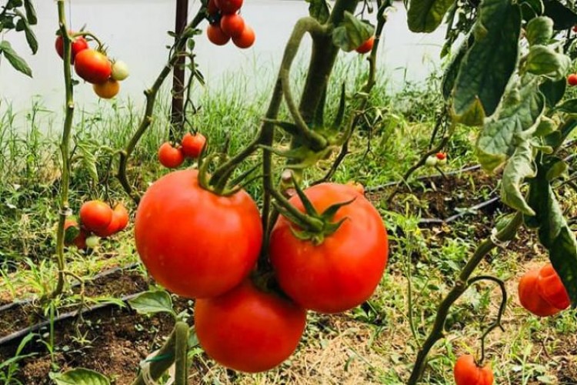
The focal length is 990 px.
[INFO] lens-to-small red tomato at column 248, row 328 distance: 24.7 in
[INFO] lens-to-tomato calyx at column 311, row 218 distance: 23.2 in
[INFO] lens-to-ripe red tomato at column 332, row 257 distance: 23.5 in
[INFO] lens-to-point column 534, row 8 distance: 23.4 in
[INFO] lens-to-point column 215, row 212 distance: 23.4 in
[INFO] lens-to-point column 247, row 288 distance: 24.8 in
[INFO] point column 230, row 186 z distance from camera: 24.2 in
